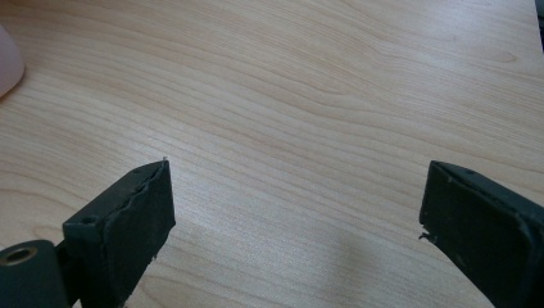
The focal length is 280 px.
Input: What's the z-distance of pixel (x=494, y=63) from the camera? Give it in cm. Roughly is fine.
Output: Close to 20 centimetres.
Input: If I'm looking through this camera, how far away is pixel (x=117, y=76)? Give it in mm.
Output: It's about 156 millimetres away.
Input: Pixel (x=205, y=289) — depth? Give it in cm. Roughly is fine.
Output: Looks like 11 centimetres.
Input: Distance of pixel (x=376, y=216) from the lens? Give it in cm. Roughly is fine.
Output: The depth is 13 centimetres.
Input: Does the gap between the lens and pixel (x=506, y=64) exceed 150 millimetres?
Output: Yes.
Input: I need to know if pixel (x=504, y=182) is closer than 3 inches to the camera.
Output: No.
